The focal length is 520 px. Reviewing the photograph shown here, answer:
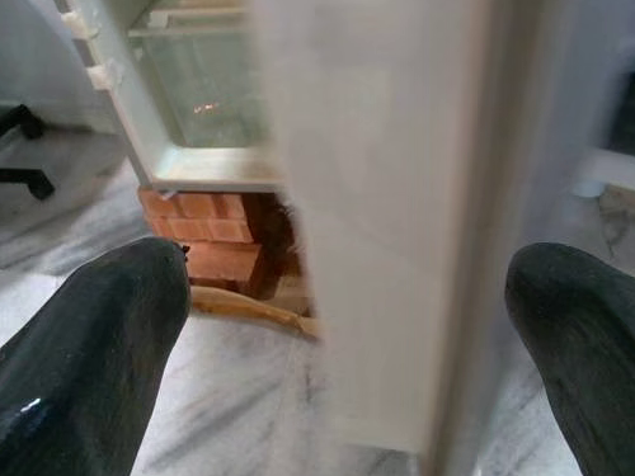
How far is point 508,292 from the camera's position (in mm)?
102

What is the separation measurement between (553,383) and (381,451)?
0.75 meters

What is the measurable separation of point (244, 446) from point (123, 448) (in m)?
0.79

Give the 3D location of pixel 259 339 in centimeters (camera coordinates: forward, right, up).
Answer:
(91.8, -10.3, -18.0)

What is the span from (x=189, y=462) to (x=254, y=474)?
0.10 meters

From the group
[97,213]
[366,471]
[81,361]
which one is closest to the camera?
[81,361]

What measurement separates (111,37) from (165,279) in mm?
764

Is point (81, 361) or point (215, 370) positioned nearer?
point (81, 361)

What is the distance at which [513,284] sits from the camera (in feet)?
0.32

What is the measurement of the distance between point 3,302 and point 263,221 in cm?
55.9

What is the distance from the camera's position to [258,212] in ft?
3.19

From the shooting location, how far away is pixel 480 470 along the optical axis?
2.419 ft

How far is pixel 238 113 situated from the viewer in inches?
34.07

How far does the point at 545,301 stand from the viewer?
8.7 cm

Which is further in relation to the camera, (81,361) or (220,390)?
(220,390)

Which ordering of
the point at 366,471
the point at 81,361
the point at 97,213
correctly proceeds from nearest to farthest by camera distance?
the point at 81,361 < the point at 366,471 < the point at 97,213

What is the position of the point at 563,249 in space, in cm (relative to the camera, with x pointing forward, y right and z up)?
(9.2, 4.4, -0.2)

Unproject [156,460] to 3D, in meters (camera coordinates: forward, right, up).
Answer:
(0.799, -0.248, -0.343)

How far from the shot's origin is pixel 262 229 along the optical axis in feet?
3.29

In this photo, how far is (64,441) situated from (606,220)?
113.1 cm

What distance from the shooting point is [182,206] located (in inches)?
37.17

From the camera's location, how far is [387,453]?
76.7 cm

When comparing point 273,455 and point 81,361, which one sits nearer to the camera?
point 81,361
